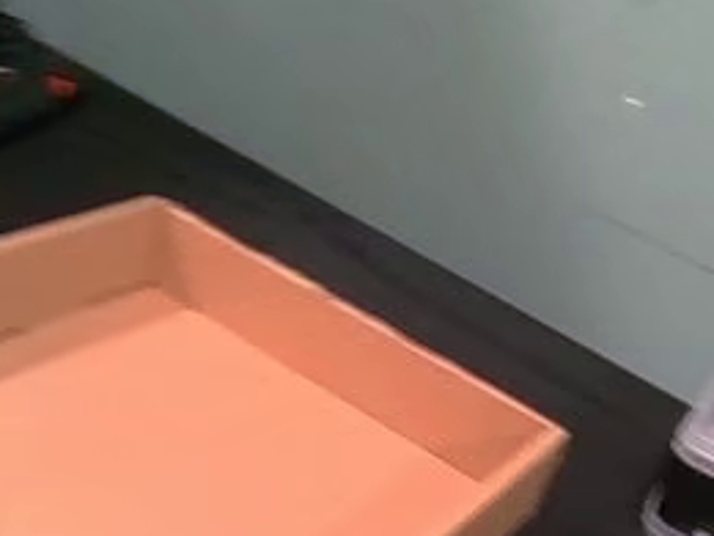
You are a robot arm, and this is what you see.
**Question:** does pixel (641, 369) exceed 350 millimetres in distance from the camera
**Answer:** yes

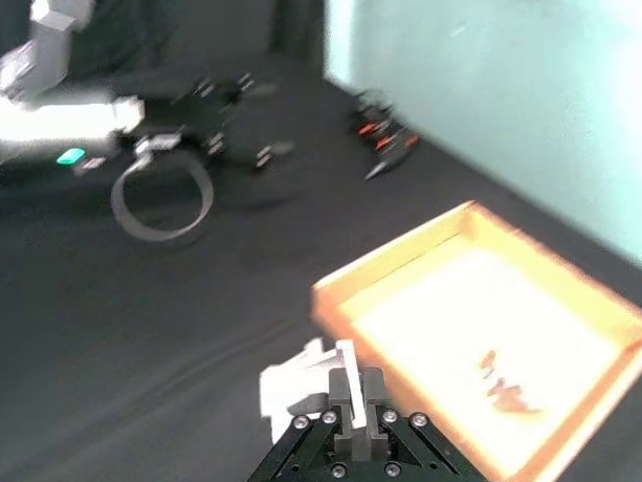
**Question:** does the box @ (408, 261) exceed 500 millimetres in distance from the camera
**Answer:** no

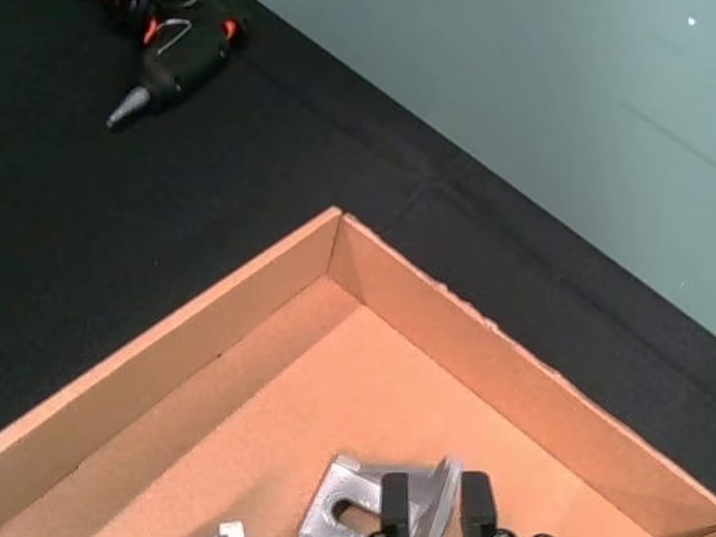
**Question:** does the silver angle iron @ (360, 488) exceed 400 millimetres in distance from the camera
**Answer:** no

